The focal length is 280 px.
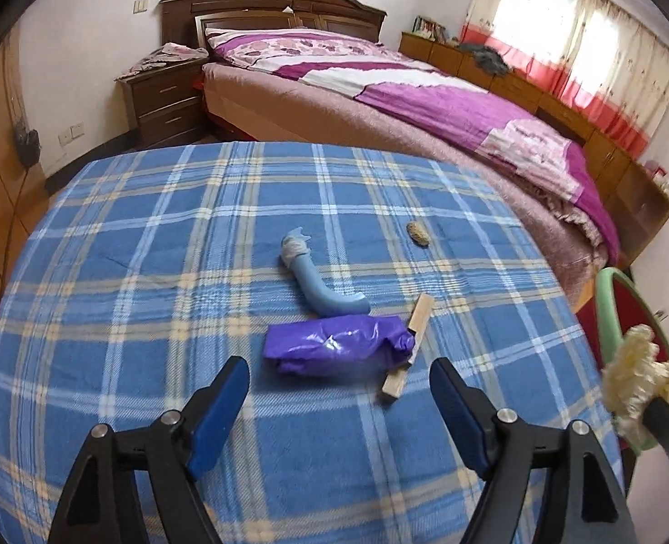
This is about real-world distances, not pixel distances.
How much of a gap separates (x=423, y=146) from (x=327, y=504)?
0.76 metres

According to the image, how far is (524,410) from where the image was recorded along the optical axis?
5.56 inches

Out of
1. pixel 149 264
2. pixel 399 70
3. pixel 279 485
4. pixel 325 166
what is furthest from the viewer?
pixel 399 70

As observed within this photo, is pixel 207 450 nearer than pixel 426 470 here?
Yes

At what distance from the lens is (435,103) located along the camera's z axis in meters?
0.72

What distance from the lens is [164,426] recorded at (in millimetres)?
64

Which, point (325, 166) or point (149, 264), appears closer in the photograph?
point (149, 264)

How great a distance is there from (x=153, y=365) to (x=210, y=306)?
5.2 centimetres

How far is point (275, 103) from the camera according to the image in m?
0.91

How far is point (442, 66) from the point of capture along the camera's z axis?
2.27m

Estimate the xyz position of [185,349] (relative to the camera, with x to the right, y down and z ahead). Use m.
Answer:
(-0.086, 0.043, 0.139)

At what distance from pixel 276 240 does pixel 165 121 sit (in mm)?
1515

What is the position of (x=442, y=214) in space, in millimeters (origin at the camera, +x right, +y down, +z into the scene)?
(108, -59, 262)

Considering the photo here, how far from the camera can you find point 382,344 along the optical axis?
0.14 m

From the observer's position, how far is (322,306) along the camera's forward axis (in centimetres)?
16.0

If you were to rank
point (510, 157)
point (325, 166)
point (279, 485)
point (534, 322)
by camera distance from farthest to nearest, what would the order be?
1. point (510, 157)
2. point (325, 166)
3. point (534, 322)
4. point (279, 485)

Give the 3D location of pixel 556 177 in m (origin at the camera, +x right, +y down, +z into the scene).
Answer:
(0.564, -0.254, 0.520)

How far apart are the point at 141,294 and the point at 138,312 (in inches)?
0.54

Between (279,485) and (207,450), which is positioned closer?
(207,450)

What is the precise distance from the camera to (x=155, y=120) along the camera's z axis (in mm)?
1102

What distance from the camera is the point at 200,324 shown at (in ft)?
0.49

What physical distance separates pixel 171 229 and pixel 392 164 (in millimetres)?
247

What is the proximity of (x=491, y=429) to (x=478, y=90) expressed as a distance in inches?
84.37
